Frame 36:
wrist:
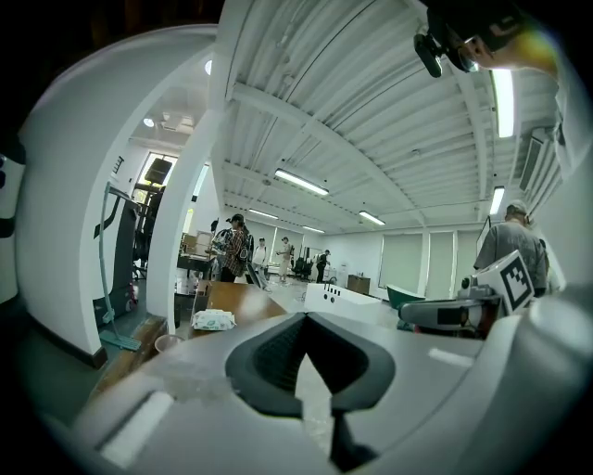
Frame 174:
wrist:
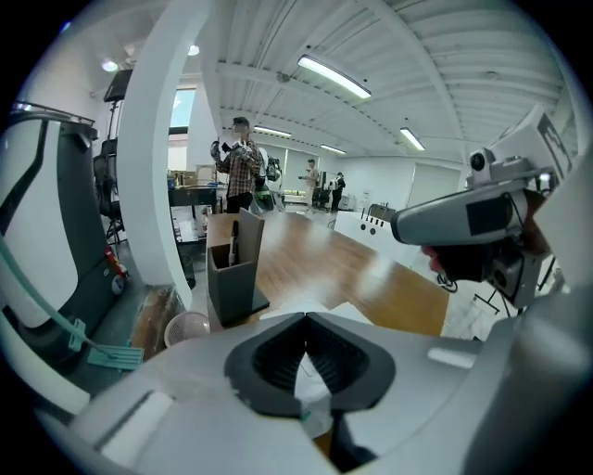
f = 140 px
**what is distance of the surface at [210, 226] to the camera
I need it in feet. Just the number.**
1.8

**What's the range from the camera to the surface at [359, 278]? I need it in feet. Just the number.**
1.2

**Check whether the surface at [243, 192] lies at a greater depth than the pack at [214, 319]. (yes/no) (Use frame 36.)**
Yes.

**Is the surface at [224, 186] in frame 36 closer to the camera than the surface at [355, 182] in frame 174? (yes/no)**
Yes.

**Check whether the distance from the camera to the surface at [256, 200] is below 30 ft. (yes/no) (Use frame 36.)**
Yes.

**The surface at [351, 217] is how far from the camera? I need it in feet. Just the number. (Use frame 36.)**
14.2

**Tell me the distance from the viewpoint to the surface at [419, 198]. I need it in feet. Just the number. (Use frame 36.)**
8.7

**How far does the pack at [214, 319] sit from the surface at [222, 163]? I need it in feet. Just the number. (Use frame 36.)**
10.0

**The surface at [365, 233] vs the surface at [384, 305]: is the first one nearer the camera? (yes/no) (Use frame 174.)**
No.

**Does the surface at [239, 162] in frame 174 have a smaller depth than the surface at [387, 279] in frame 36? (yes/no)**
Yes.

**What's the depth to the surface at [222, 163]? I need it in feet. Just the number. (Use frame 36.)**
8.1

